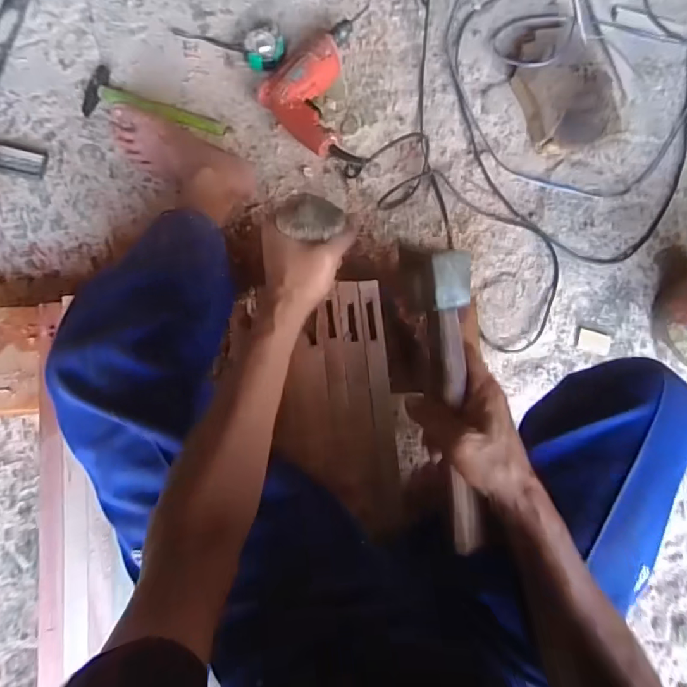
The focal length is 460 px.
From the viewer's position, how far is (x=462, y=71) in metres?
0.87

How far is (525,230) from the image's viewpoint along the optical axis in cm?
83.4

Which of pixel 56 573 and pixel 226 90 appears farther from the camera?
pixel 226 90

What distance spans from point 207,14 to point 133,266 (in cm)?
56.8

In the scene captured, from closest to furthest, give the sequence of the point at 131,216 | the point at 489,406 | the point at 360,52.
the point at 489,406
the point at 131,216
the point at 360,52

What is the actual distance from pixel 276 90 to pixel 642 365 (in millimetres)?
680

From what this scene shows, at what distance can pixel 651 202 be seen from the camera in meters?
0.87

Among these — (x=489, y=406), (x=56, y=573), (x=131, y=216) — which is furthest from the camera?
(x=131, y=216)

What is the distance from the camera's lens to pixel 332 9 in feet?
2.84

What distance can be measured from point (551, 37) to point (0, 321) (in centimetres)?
105.1

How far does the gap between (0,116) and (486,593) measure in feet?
3.30

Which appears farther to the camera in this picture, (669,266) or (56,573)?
(669,266)

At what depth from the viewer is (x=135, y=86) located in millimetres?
818

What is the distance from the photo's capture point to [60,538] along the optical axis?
56.0 cm

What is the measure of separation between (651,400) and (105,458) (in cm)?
52.5

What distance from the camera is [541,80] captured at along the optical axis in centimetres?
84.2

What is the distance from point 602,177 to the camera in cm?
87.3

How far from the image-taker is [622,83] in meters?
0.90

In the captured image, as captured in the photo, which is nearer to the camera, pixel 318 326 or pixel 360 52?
pixel 318 326

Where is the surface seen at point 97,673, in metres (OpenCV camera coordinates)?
(-0.143, 0.192, 0.271)

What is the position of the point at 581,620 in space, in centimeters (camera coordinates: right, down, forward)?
(18.7, 21.8, 36.6)

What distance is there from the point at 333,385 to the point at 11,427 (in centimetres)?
49.4

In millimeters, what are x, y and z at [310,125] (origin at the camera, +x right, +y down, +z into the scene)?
(-55, -360, 767)
